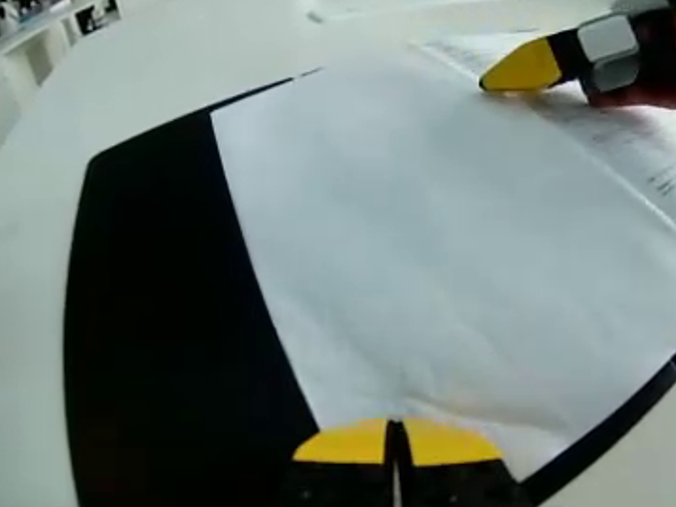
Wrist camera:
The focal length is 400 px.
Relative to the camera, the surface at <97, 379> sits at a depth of 5.8 inches.
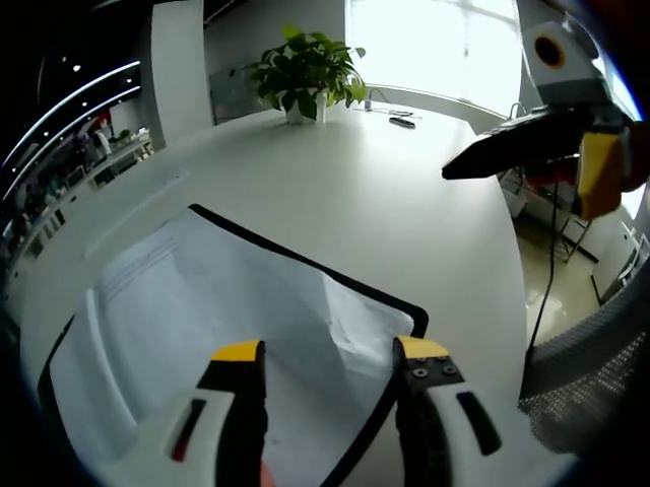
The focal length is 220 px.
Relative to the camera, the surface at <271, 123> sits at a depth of 27.3 inches.
